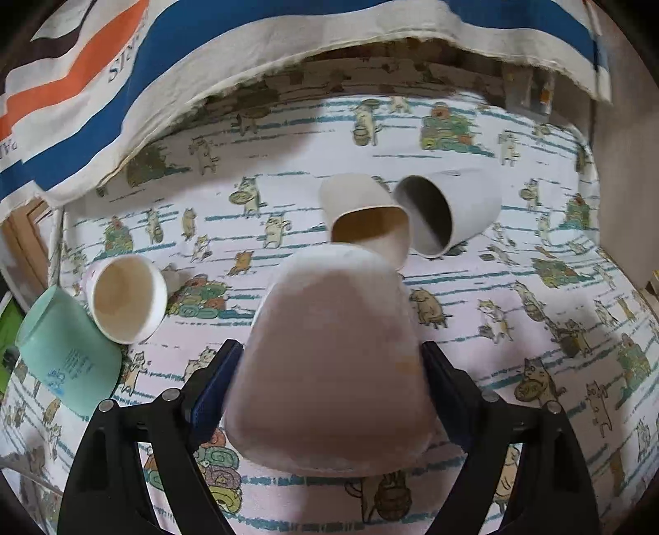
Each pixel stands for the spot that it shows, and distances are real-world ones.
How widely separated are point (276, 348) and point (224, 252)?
0.237 metres

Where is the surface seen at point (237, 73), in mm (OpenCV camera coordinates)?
(-68, -152, 136)

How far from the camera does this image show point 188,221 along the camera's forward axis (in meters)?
0.302

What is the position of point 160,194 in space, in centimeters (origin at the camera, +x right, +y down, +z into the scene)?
(-23.1, -11.2, 28.2)

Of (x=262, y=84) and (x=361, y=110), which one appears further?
(x=262, y=84)

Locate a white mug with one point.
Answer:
(449, 210)

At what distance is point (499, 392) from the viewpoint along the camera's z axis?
12.5 cm

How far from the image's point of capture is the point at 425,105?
22.9cm

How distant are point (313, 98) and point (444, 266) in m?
0.229

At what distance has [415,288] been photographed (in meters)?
0.211

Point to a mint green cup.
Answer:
[66, 350]

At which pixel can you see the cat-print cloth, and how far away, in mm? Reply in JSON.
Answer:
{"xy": [494, 329], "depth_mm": 165}

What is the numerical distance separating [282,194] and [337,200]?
0.103 metres

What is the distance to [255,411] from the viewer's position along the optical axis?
70 mm

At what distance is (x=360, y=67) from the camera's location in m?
0.312

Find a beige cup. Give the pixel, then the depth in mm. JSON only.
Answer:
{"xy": [367, 218], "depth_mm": 259}

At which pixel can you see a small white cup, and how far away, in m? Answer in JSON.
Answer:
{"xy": [126, 298], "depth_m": 0.208}

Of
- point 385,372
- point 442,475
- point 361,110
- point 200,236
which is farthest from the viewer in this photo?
point 200,236

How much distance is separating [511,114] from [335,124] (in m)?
0.244

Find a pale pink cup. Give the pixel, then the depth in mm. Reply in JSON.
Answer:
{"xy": [330, 358], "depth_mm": 78}

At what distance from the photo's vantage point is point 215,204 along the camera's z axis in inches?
11.57

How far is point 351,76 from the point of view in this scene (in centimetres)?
32.1

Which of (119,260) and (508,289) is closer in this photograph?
(119,260)
